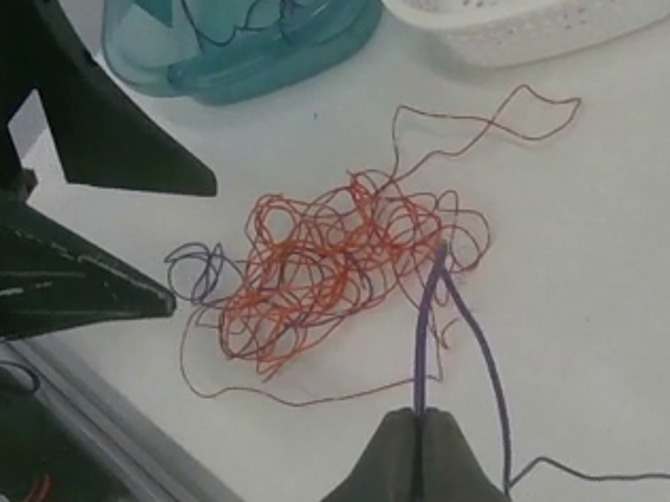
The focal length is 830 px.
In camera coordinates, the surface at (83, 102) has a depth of 39.3 centimeters.
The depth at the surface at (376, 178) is 62.6 centimeters.
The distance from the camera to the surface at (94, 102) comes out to 39.2 centimeters.
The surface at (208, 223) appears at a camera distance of 68.7 centimeters.
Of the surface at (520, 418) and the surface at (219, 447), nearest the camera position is the surface at (520, 418).
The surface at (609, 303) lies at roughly 50.0 centimeters from the camera.
